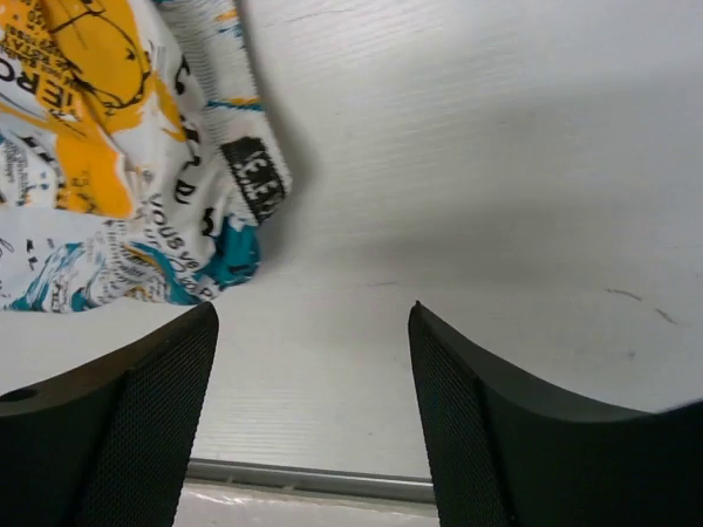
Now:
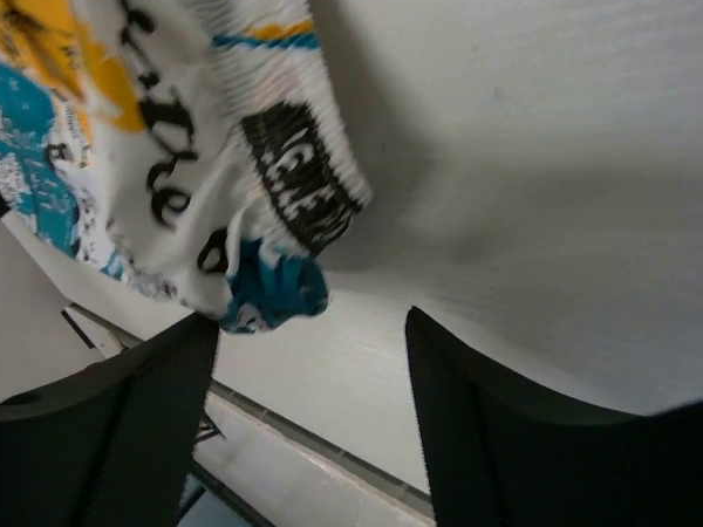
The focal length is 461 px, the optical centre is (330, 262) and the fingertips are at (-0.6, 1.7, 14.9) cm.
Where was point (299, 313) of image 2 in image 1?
[247, 269]
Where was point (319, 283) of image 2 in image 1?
[257, 250]
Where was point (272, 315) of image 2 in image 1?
[228, 274]
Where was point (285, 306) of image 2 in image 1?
[239, 264]
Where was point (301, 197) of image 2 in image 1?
[258, 186]
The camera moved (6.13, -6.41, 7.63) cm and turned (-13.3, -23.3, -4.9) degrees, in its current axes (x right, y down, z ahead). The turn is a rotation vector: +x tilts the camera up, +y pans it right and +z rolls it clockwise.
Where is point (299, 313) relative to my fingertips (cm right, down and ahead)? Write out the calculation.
Match in image 1: (247, 269)
Lens distortion: small
Without the rotation = (247, 269) rotated by (13.3, 23.3, 4.9) degrees = (443, 159)
Disparity in y = 159 − 313 = -154 px
Pixels from centre = 159 − 262 = -103 px
Depth = (focal length × move down − pixels from centre × move ahead) / disparity = (461 × (-6.41) − (-103) × 7.63) / (-154) = (-2955.01 − (-785.89)) / (-154) = -2169.12 / (-154) = 14.1 cm
Right of the camera = (x − centre x) × depth / focal length = (299 − 330) × 14.1 / 461 = -0.9 cm
Down from the camera = (y − centre y) × depth / focal length = (313 − 262) × 14.1 / 461 = 1.6 cm
From the fingertips = (right, down, depth) − fingertips = (-0.9, 1.6, 14.1) − (-0.6, 1.7, 14.9) = (-0.3, -0.1, -0.8) cm
Between the fingers? yes
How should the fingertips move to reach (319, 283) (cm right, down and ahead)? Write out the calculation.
Match in image 1: (257, 250)
Lens distortion: small
Without the rotation = (257, 250) rotated by (13.3, 23.3, 4.9) degrees = (455, 139)
Disparity in y = 139 − 283 = -144 px
Pixels from centre = 139 − 262 = -123 px
Depth = (focal length × move down − pixels from centre × move ahead) / disparity = (461 × (-6.41) − (-123) × 7.63) / (-144) = (-2955.01 − (-938.49)) / (-144) = -2016.52 / (-144) = 14.0 cm
Right of the camera = (x − centre x) × depth / focal length = (319 − 330) × 14.0 / 461 = -0.3 cm
Down from the camera = (y − centre y) × depth / focal length = (283 − 262) × 14.0 / 461 = 0.6 cm
From the fingertips = (right, down, depth) − fingertips = (-0.3, 0.6, 14.0) − (-0.6, 1.7, 14.9) = (0.3, -1.1, -0.9) cm
Between the fingers? maybe
